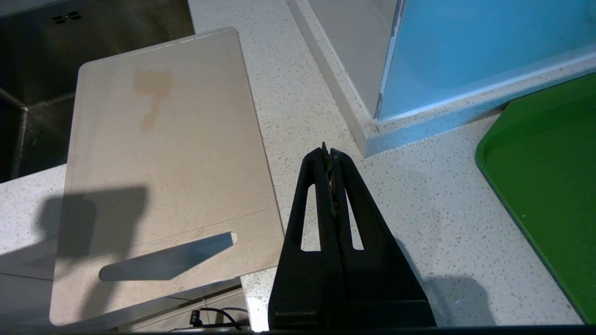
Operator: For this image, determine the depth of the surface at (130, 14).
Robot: Roughly 64.3 cm from the viewpoint.
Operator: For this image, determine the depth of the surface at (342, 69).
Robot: Roughly 35.8 cm from the viewpoint.
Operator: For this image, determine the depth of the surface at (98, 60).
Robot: Roughly 47.4 cm from the viewpoint.
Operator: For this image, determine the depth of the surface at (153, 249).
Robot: Roughly 33.2 cm from the viewpoint.
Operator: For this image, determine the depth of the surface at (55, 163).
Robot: Roughly 65.9 cm from the viewpoint.
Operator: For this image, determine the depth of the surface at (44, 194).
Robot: Roughly 37.8 cm from the viewpoint.
